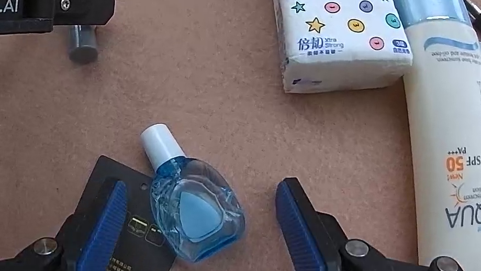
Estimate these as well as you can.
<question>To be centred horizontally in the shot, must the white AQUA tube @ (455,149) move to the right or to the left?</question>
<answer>left</answer>
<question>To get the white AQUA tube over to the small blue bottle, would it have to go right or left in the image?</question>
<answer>left</answer>
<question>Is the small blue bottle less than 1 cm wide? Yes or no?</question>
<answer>no</answer>
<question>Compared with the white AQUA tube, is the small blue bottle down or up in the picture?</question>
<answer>down</answer>
